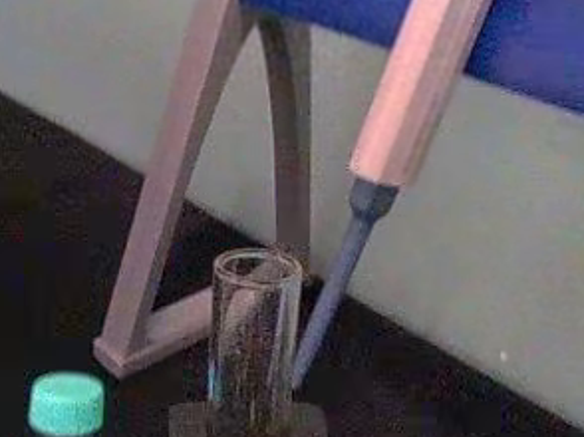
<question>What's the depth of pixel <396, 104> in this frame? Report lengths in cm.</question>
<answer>28.8 cm.</answer>
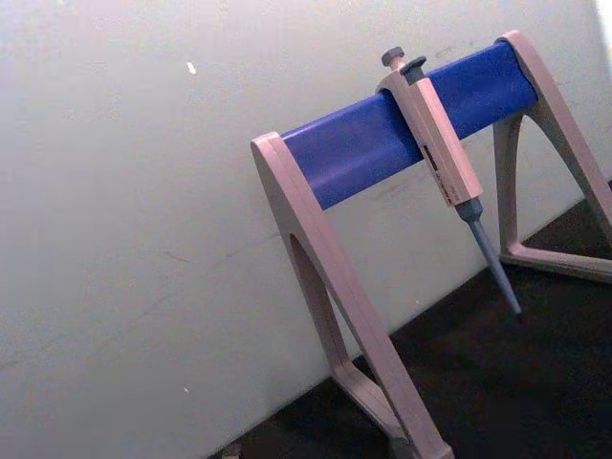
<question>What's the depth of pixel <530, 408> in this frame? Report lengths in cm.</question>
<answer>30.6 cm.</answer>
